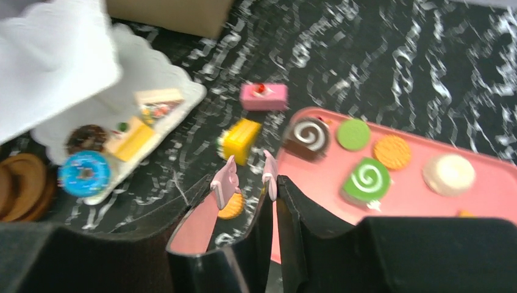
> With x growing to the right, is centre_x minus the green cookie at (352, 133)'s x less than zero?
yes
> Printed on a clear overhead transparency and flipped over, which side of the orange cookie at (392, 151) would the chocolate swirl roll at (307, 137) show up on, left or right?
right
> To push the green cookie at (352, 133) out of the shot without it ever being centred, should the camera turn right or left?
left
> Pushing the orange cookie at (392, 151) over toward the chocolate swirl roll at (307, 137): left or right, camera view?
left
